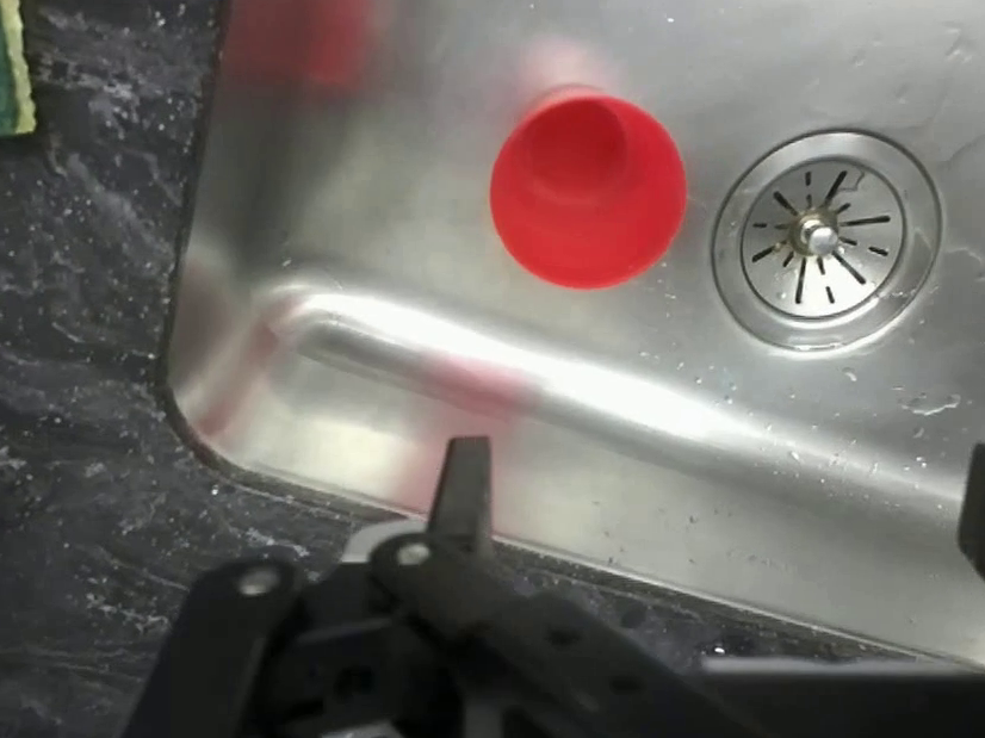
Is the drain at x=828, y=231 over 0.08m wide? (Y/N) Answer: Y
Getting the drain to the red cup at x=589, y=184 means moving it which way on screen, right or left? Answer: left
